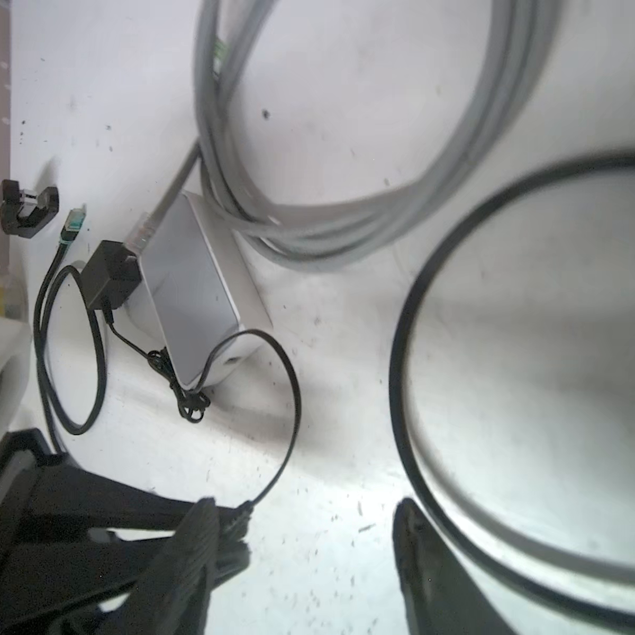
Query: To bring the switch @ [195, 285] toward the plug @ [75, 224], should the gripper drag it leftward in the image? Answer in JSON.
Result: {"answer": "yes"}
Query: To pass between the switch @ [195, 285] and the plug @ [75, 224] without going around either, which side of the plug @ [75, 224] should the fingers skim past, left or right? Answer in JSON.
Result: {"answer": "right"}
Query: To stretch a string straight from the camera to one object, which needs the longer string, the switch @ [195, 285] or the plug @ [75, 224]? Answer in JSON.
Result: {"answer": "the plug"}
